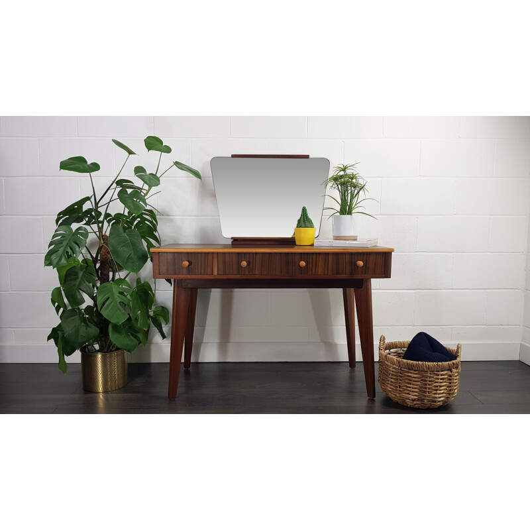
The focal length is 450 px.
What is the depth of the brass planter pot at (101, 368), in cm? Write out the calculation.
Opposite edges: (81, 370), (127, 370)
Physical span ≈ 23.8 cm
Span in pixels = 127 − 81 = 46 px
Distance = focal length × physical span / span in pixels = 450 × 23.8 / 46 = 232.8 cm
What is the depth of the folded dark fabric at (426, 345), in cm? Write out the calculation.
Opposite edges: (404, 352), (457, 357)
Physical span ≈ 25.2 cm
Span in pixels = √((457 − 404)² + (357 − 352)²) = 53 px
Distance = focal length × physical span / span in pixels = 450 × 25.2 / 53 = 214.0 cm
